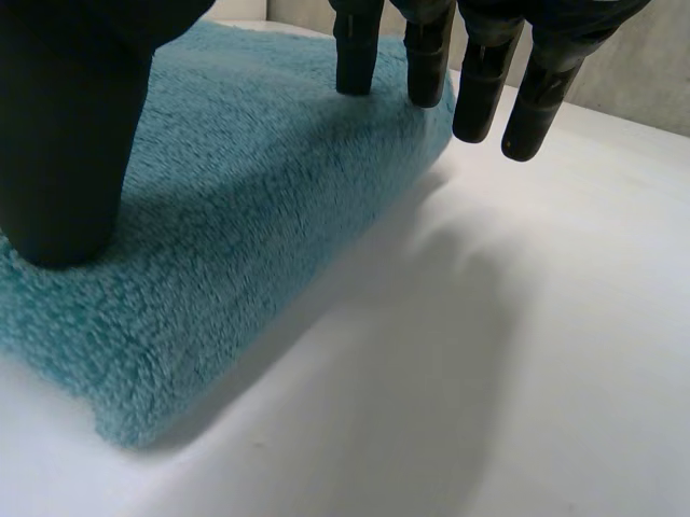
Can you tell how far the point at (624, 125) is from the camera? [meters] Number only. 0.471
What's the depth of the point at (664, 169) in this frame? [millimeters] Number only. 352
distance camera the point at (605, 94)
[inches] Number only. 20.3
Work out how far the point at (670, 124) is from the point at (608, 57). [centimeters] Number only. 10.6
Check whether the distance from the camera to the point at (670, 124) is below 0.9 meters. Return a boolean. True
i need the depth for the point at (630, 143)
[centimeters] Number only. 40.8
